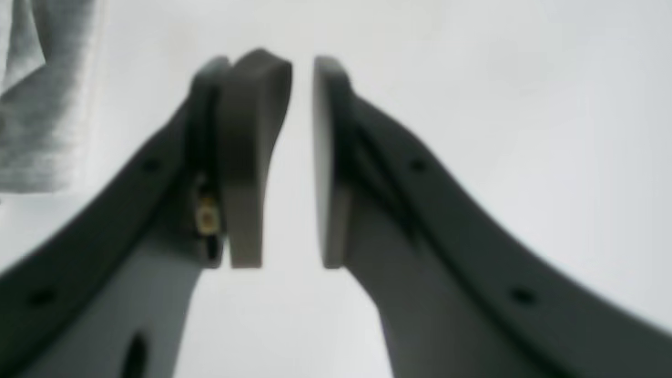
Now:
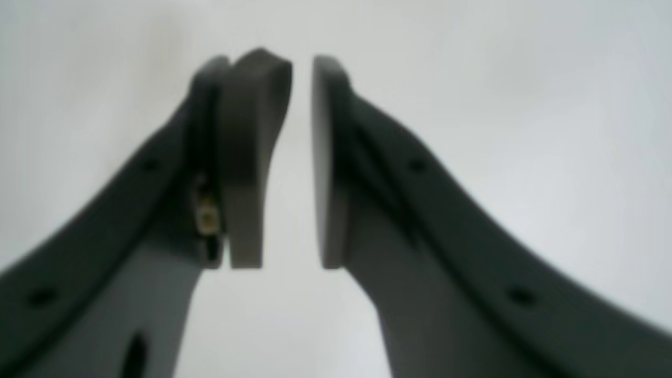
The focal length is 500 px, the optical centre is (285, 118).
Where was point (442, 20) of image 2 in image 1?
[464, 153]
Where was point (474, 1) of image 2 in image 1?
[494, 139]
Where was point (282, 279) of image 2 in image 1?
out of view
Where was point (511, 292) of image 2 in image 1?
on the gripper
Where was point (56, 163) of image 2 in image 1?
hidden
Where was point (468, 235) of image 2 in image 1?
on the gripper
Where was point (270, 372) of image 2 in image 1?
out of view
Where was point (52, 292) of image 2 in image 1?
on the gripper
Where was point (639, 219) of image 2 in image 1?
hidden
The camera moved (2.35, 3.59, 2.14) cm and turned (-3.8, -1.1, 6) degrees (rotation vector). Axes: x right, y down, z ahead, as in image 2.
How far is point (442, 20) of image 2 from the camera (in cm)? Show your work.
Same point in image 1: (464, 153)
Lens distortion: small
Corrected for the turn = (464, 153) rotated by (3.8, 1.1, -6) degrees = (476, 100)
Disparity in y = 100 - 20 = 80 px
Pixels from centre = 100 - 118 = -18 px
Depth = (focal length * move down - pixels from centre * move ahead) / disparity = (500 * 3.59 - (-18) * 2.14) / 80 = (1795 - (-38.52)) / 80 = 1833.52 / 80 = 22.9 cm
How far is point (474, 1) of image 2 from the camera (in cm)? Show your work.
Same point in image 1: (494, 139)
Lens distortion: small
Corrected for the turn = (494, 139) rotated by (3.8, 1.1, -6) degrees = (505, 83)
Disparity in y = 83 - 1 = 82 px
Pixels from centre = 83 - 118 = -35 px
Depth = (focal length * move down - pixels from centre * move ahead) / disparity = (500 * 3.59 - (-35) * 2.14) / 82 = (1795 - (-74.9)) / 82 = 1869.9 / 82 = 22.8 cm
